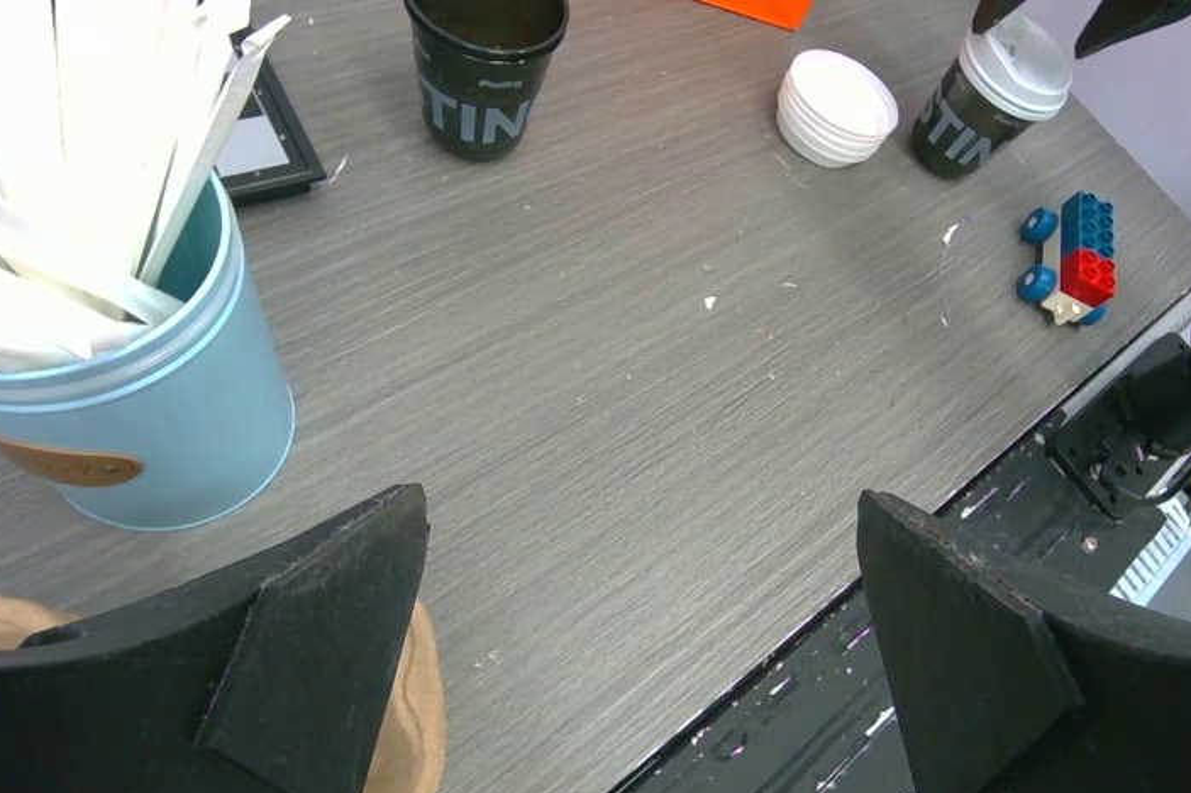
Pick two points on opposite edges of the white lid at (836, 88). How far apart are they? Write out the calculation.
True size ≈ 9.1 cm
Edge pixels: (796, 56), (890, 131)
Size in pixels = √((890 - 796)² + (131 - 56)²) = 120 px
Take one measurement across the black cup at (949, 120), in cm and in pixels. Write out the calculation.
True size ≈ 6.5 cm
Edge pixels: (927, 101), (990, 155)
Size in pixels = √((990 - 927)² + (155 - 101)²) = 83 px
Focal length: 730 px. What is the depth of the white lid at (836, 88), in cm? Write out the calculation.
Depth = focal length · true size / size in pixels = 730 · 9.1 / 120 = 55.4 cm
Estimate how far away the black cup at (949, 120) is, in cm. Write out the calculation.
Depth = focal length · true size / size in pixels = 730 · 6.5 / 83 = 57.2 cm
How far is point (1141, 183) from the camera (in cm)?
69.3
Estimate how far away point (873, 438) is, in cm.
47.5
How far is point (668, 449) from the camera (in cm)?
42.8
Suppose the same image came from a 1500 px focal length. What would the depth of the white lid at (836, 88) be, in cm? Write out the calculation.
Depth = focal length · true size / size in pixels = 1500 · 9.1 / 120 = 113.8 cm
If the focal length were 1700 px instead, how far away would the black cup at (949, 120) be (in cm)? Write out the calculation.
Depth = focal length · true size / size in pixels = 1700 · 6.5 / 83 = 133.1 cm
